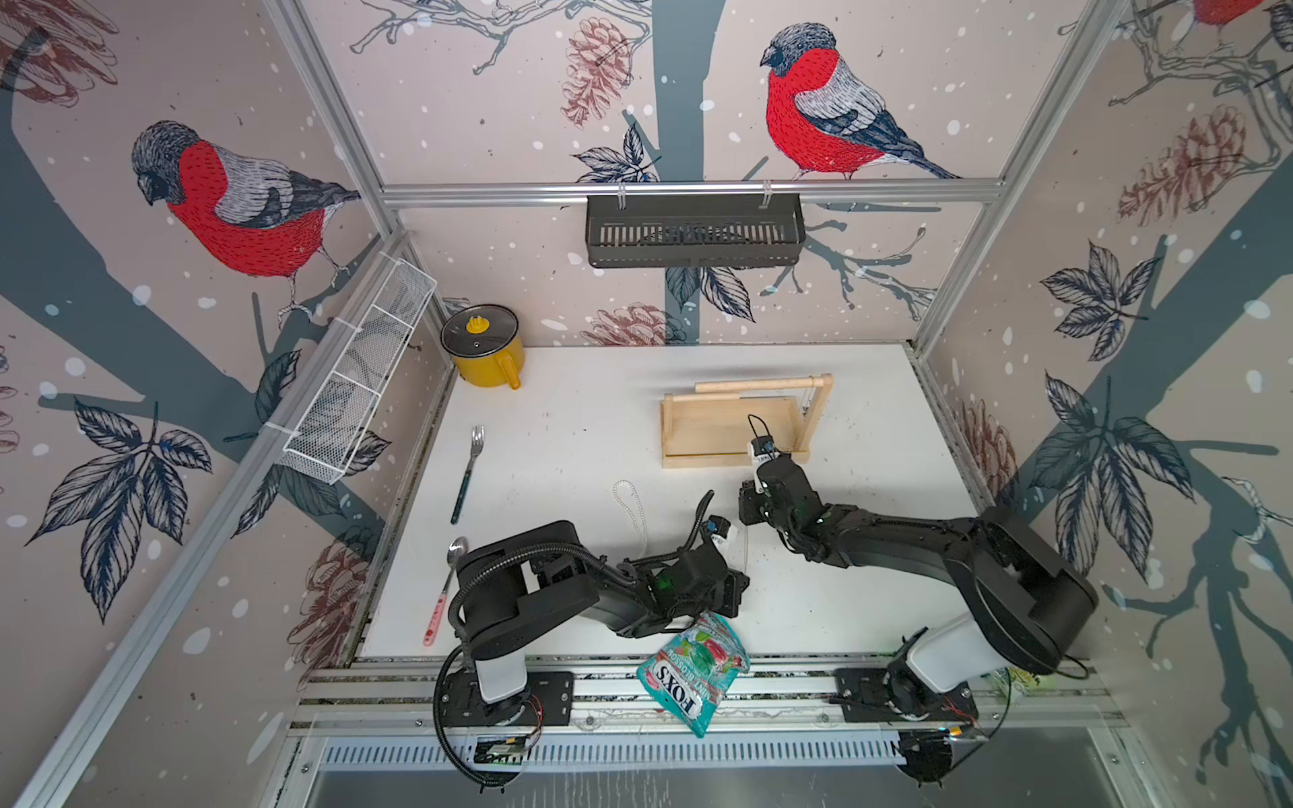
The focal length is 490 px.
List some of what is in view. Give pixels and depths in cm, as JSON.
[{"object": "teal handled fork", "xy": [478, 432], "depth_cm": 105.5}, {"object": "black hanging metal basket", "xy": [652, 231], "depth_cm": 107.7}, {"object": "white wire mesh shelf", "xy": [326, 437], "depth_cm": 80.1}, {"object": "yellow pot with lid", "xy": [485, 344], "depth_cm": 107.7}]
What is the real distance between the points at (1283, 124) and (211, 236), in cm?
121.2
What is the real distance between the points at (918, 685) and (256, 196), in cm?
113.2
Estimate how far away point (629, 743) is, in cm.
71.6
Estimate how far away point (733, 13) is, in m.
0.765
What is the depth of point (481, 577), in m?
0.478
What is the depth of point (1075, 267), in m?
0.767
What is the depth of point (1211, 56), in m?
0.571
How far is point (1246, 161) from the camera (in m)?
0.529
